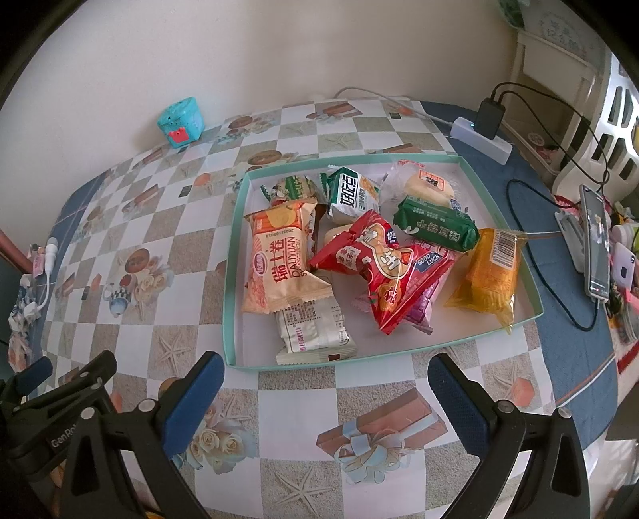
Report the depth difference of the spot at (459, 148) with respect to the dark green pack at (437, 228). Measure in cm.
13.6
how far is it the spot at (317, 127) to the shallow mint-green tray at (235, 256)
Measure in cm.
28.8
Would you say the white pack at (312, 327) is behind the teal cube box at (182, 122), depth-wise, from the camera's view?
no
